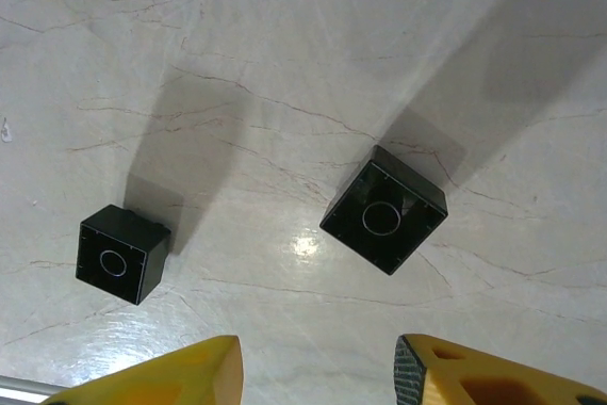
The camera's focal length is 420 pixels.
Estimate the sideways and vertical offset of the black lego cube @ column 389, row 208 from the gripper's line of sight. Answer in centimeters.
Answer: 2.4 centimetres to the right, 0.7 centimetres up
Along the gripper's axis, how far is the black lego cube @ column 389, row 208 ahead of the jaws (centimeters)?
Answer: roughly 5.8 centimetres
